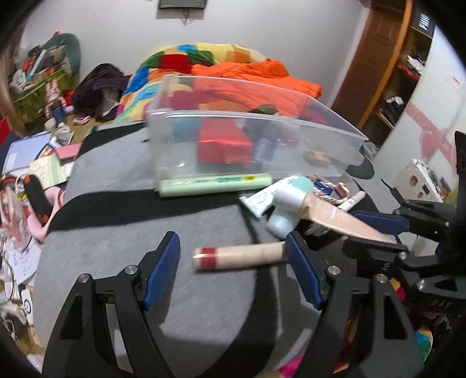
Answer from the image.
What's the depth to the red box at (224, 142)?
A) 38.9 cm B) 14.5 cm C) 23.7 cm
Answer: B
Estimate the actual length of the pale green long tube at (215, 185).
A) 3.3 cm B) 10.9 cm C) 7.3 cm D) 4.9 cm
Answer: B
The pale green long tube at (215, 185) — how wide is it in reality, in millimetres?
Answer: 16 mm
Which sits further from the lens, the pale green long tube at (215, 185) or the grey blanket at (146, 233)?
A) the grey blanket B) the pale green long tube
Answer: B
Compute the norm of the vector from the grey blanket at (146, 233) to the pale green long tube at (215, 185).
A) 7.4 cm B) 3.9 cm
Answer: A
